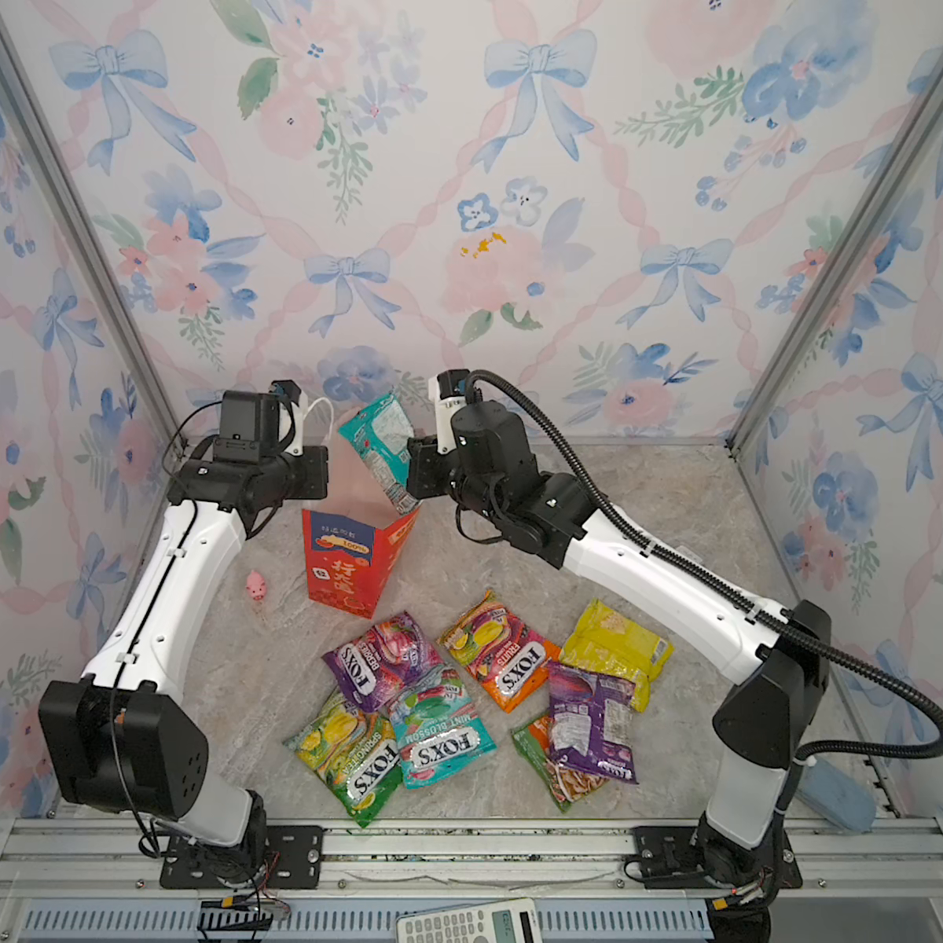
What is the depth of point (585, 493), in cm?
51.8
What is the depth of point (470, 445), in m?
0.568
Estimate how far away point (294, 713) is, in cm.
87.9
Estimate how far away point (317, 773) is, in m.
0.798
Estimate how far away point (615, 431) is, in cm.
126.8
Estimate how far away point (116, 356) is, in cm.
105.4
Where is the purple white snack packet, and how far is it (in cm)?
(590, 712), 83.7 cm
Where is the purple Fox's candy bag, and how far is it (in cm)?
(369, 670), 86.8 cm
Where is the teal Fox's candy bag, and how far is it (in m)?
(438, 728), 0.826 m
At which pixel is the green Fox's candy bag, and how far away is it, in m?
(354, 752), 0.807 m
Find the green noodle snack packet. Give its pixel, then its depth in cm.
(565, 786), 80.1 cm
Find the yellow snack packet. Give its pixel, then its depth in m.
(603, 640), 0.919 m
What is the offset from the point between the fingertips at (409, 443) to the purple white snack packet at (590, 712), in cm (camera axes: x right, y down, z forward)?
25.6, 37.6, 7.3
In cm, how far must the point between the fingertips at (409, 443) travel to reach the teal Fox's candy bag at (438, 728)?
40.2
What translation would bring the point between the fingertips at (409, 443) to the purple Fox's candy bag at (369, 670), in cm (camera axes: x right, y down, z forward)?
-6.2, 32.6, 10.4
